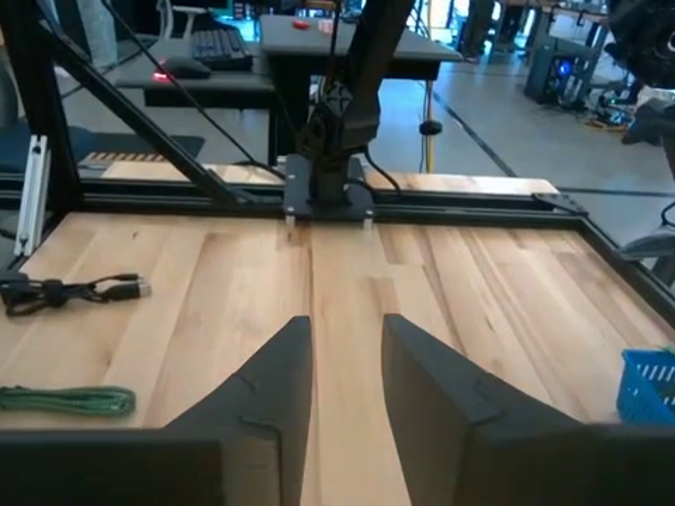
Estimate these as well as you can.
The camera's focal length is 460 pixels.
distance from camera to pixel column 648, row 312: 20.9 inches.
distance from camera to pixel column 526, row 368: 17.2 inches.
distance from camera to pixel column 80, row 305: 17.7 inches.
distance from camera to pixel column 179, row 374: 15.3 inches.
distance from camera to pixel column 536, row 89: 190.5 inches.
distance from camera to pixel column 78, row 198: 23.5 inches.
